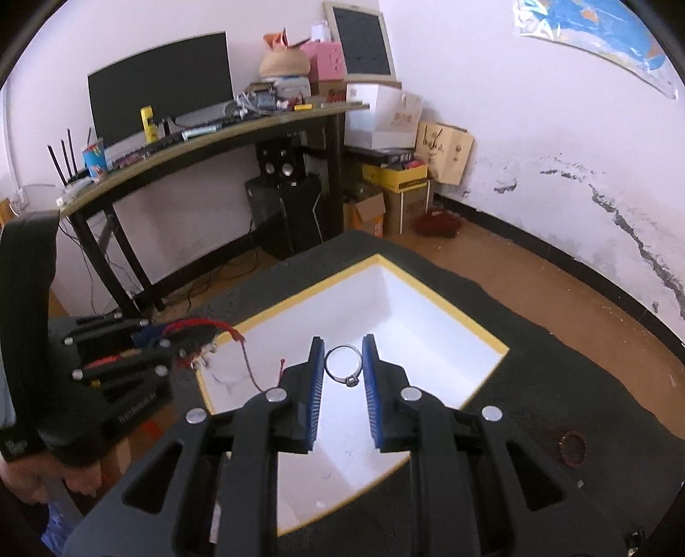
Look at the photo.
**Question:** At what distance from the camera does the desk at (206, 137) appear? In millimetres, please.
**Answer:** Approximately 539 mm.

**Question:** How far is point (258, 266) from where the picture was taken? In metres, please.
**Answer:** Roughly 1.328 m.

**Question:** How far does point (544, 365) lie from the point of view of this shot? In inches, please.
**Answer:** It's about 13.1 in away.

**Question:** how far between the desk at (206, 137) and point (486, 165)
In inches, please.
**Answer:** Somewhere around 55.8 in.

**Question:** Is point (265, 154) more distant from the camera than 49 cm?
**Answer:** Yes

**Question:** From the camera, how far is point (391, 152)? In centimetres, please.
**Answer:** It's about 114.7 cm away.

